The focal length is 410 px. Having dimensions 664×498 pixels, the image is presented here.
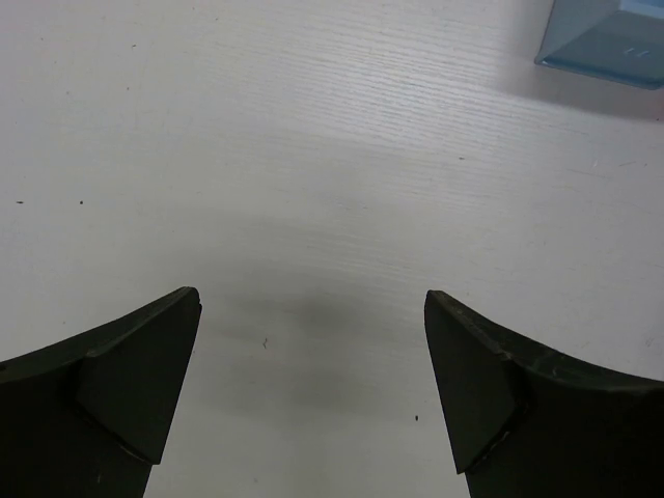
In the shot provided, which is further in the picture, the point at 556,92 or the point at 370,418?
the point at 370,418

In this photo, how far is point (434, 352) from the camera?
13.7cm

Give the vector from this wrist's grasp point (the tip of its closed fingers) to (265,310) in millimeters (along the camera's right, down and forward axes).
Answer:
(-34, 22, 124)

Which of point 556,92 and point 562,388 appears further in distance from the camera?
point 556,92

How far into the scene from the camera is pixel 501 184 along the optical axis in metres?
0.253

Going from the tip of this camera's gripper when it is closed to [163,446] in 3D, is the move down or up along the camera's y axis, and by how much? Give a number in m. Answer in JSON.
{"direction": "down", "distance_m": 0.041}

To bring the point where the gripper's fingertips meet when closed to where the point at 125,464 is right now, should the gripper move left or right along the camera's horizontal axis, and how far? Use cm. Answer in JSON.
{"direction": "left", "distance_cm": 4.3}

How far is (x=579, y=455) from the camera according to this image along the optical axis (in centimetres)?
6.1

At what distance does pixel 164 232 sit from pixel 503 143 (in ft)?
0.733

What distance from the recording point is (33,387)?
68 millimetres

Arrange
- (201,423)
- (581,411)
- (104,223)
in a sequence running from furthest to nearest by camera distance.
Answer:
1. (201,423)
2. (104,223)
3. (581,411)

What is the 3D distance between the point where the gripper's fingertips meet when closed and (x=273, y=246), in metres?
0.122

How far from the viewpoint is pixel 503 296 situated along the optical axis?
26.4 centimetres

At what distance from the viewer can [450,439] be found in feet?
0.390

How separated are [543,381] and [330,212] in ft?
0.660

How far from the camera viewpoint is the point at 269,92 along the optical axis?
25.1 centimetres

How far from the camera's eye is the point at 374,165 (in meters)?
0.255

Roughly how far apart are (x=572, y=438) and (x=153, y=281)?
0.263m

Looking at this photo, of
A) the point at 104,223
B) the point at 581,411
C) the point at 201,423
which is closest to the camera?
the point at 581,411

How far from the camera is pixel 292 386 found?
0.923 ft

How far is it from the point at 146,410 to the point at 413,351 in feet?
0.648

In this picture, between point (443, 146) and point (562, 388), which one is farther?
point (443, 146)

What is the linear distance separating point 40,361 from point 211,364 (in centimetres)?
20.9

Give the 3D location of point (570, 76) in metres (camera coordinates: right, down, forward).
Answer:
(0.147, -0.106, 0.241)

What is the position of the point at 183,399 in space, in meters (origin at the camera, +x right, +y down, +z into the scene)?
(-0.100, 0.104, 0.288)

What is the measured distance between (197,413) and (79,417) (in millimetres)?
228

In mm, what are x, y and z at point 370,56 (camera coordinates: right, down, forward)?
(28, -119, 245)
